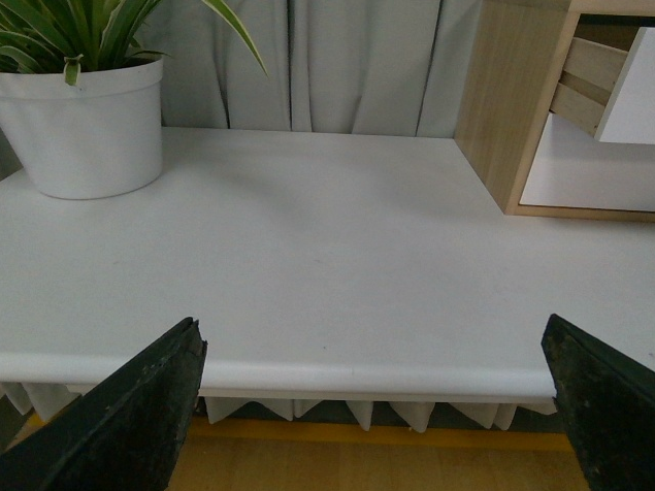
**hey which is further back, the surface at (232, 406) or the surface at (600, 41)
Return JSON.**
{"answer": "surface at (232, 406)"}

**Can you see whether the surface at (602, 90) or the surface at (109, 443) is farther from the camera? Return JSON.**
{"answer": "surface at (602, 90)"}

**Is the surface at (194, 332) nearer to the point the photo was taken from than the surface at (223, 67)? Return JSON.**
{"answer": true}

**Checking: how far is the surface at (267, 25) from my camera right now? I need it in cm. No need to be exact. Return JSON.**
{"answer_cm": 58}

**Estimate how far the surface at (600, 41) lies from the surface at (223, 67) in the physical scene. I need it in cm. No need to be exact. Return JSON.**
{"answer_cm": 49}

